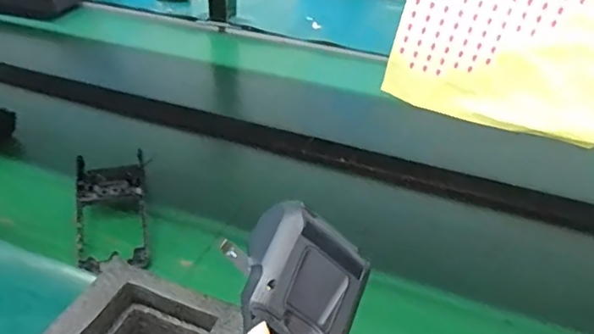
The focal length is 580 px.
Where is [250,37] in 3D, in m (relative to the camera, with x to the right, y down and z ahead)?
(-0.089, -0.249, 1.115)

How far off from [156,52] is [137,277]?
0.80 m

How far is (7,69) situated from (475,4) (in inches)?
33.55

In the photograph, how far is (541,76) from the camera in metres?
0.30

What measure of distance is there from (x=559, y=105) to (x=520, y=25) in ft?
0.17

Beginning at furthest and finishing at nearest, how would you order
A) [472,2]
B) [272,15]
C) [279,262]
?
[272,15], [279,262], [472,2]

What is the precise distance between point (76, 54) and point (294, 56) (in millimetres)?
462

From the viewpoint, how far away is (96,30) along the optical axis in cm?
118.7

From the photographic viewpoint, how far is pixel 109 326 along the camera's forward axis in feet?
1.46

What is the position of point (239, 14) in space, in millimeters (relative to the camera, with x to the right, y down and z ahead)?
(-113, -295, 1122)

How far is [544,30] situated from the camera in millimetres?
291

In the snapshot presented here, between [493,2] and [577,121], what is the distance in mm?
82

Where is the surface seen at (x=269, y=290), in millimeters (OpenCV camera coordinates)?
(-16, 70, 328)

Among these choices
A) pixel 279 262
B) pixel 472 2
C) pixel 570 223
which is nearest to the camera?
pixel 472 2

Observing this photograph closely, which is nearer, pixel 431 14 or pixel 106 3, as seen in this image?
pixel 431 14

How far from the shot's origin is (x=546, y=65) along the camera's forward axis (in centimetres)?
30.0

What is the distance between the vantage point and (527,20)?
0.29 meters

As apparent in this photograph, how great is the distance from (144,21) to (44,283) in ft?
2.47

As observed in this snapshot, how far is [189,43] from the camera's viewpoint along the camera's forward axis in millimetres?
1149

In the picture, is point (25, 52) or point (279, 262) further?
point (25, 52)

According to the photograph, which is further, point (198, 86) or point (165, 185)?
point (198, 86)

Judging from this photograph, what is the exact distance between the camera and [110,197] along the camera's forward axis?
63.8cm

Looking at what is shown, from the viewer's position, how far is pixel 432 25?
302mm
